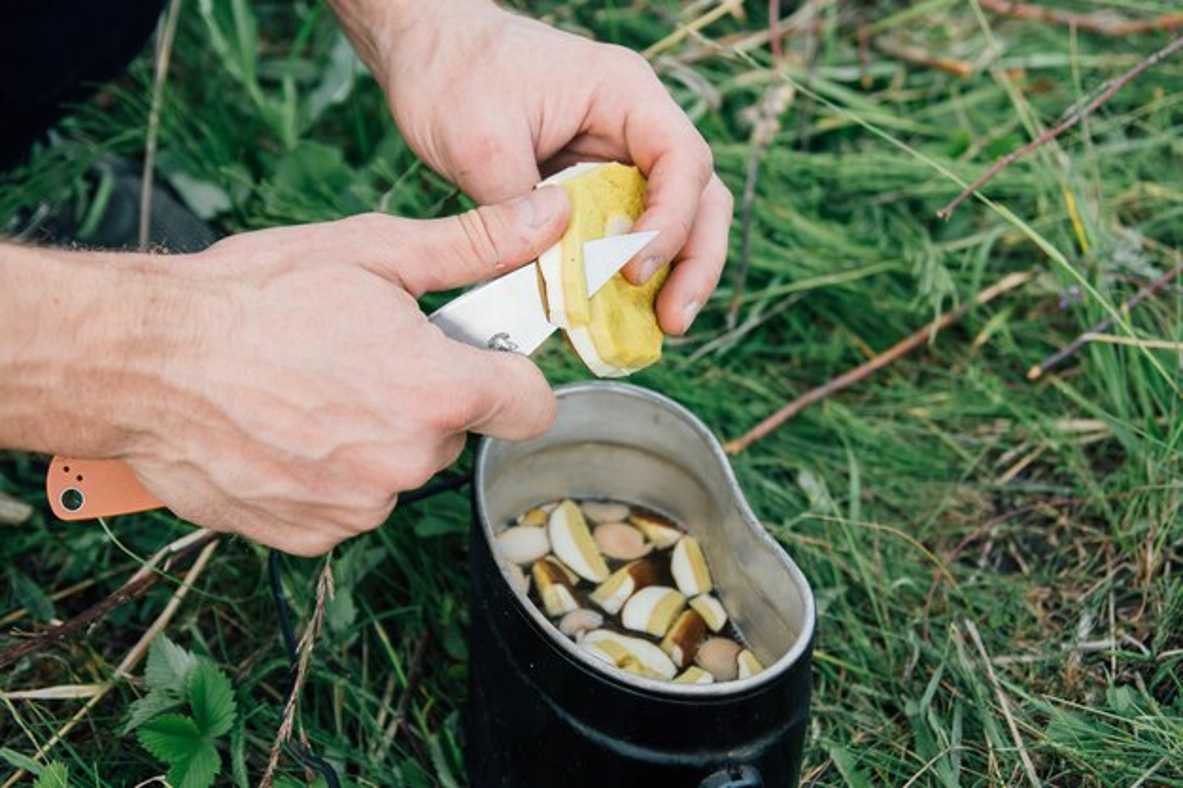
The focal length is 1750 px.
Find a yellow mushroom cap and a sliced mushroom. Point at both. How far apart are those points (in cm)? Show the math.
Yellow mushroom cap: at (618, 301), depth ≈ 56.9 cm
Sliced mushroom: at (635, 650), depth ≈ 60.0 cm
Offset across the image ≈ 11.8 cm
Depth offset = 60.0 - 56.9 = 3.1 cm
Straight-line distance = sqrt(offset across the image^2 + depth offset^2) = sqrt(11.8^2 + 3.1^2) = 12.2 cm
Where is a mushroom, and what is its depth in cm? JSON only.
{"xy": [575, 543], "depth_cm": 63.5}
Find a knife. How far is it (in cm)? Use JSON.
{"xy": [460, 322], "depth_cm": 54.9}
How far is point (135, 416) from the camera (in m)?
0.512
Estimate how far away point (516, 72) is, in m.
0.617
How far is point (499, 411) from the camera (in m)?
0.535
